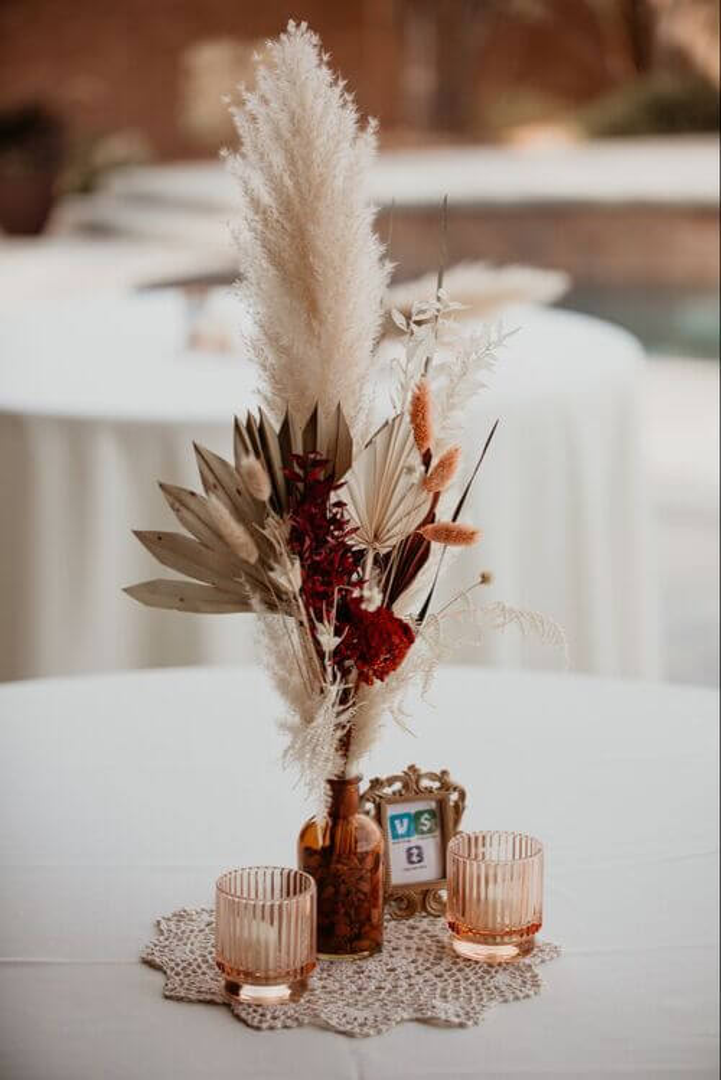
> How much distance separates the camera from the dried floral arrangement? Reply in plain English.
The camera is separated from the dried floral arrangement by 1.67 m.
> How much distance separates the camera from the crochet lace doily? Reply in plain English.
The camera is separated from the crochet lace doily by 1.77 m.
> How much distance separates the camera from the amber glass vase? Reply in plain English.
The camera is separated from the amber glass vase by 1.77 m.
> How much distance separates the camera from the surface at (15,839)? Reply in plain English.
The camera is separated from the surface at (15,839) by 2.06 m.
